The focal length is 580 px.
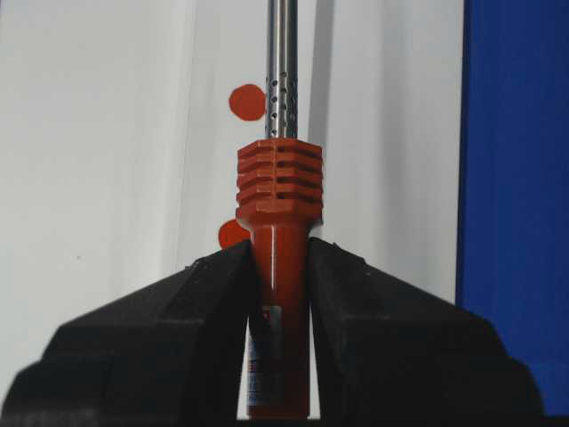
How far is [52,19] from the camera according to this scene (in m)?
0.26

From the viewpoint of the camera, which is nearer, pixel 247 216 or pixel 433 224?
pixel 247 216

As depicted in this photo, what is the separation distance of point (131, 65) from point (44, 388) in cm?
21.3

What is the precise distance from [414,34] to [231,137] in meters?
0.10

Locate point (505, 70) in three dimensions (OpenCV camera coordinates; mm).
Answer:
(110, -74, 283)

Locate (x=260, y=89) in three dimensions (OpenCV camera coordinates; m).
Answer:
(-0.010, -0.060, 0.263)

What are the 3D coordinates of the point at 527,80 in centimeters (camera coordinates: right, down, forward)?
(12.2, -7.0, 28.5)

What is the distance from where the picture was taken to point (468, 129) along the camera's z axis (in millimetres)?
280

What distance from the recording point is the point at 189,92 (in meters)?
0.26

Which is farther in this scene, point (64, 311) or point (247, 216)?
point (64, 311)

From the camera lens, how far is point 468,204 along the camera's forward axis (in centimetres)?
28.0

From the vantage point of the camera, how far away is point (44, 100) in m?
0.25

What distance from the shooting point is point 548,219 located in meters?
0.29

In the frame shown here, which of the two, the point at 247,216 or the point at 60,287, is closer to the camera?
the point at 247,216

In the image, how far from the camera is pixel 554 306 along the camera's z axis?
28.6cm

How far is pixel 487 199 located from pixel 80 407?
0.818 ft

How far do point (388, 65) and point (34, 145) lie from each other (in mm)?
166

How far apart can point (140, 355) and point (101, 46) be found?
0.21m

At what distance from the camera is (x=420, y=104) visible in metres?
0.28

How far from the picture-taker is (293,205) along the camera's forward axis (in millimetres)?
148

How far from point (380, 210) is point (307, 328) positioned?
135 mm
